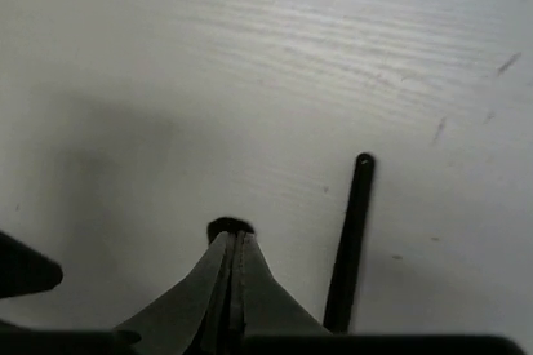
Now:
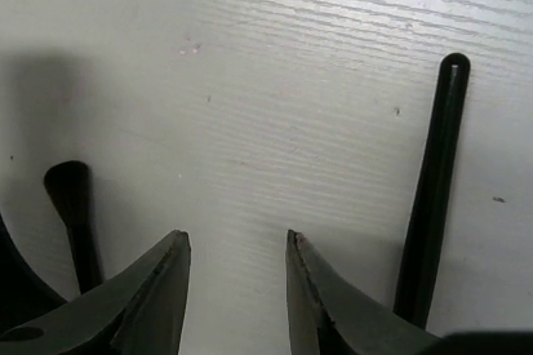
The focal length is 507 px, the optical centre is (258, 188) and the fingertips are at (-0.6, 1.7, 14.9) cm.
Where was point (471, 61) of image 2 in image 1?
[376, 156]
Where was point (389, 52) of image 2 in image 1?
[321, 148]
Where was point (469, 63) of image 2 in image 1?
[374, 159]
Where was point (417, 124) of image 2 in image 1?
[339, 199]
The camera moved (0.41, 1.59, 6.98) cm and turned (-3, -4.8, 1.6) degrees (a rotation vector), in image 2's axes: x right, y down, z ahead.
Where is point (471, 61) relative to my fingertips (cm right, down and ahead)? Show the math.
Match in image 1: (376, 156)
Lens distortion: small
Without the rotation = (376, 156) rotated by (3, 4.8, -1.6) degrees = (421, 124)
Disparity in y = 124 - 61 = 63 px
Pixels from centre = 124 - 188 = -64 px
Depth = (focal length * move down - pixels from centre * move ahead) / disparity = (507 * 1.59 - (-64) * 6.98) / 63 = (806.13 - (-446.72)) / 63 = 1252.85 / 63 = 19.9 cm
Right of the camera = (x - centre x) * depth / focal length = (471 - 258) * 19.9 / 507 = 8.4 cm
Down from the camera = (y - centre y) * depth / focal length = (61 - 188) * 19.9 / 507 = -5.0 cm
From the fingertips = (right, down, depth) - fingertips = (8.4, -5.0, 19.9) - (-0.6, 1.7, 14.9) = (9.0, -6.7, 5.0) cm
Between the fingers? no
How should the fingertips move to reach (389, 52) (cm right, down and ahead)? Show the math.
Match in image 1: (321, 148)
Lens distortion: small
Without the rotation = (321, 148) rotated by (3, 4.8, -1.6) degrees = (364, 118)
Disparity in y = 118 - 52 = 66 px
Pixels from centre = 118 - 188 = -70 px
Depth = (focal length * move down - pixels from centre * move ahead) / disparity = (507 * 1.59 - (-70) * 6.98) / 66 = (806.13 - (-488.6)) / 66 = 1294.73 / 66 = 19.6 cm
Right of the camera = (x - centre x) * depth / focal length = (389 - 258) * 19.6 / 507 = 5.1 cm
Down from the camera = (y - centre y) * depth / focal length = (52 - 188) * 19.6 / 507 = -5.3 cm
From the fingertips = (right, down, depth) - fingertips = (5.1, -5.3, 19.6) - (-0.6, 1.7, 14.9) = (5.7, -7.0, 4.7) cm
Between the fingers? no
